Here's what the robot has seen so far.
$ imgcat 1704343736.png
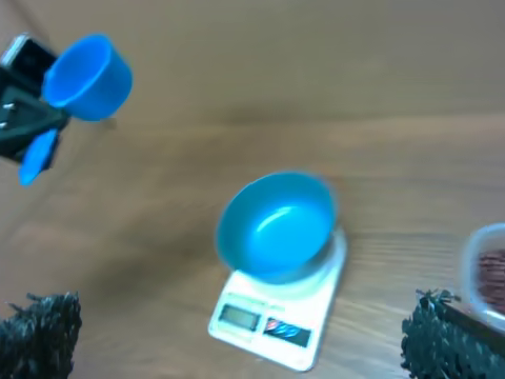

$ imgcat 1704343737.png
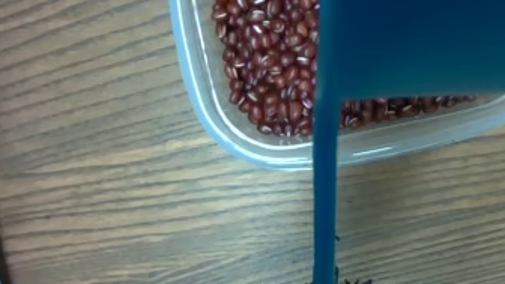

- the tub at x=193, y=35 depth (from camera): 21 centimeters
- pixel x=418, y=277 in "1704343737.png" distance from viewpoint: 28 centimeters
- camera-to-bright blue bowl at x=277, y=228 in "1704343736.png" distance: 53 centimeters
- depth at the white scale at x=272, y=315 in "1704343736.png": 46 centimeters
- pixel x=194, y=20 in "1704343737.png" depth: 22 centimeters
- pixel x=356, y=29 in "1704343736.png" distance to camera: 56 centimeters
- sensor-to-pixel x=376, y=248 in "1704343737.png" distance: 28 centimeters
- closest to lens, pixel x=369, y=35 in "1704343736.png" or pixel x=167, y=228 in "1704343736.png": Pixel x=369, y=35 in "1704343736.png"
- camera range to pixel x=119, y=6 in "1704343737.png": 29 centimeters
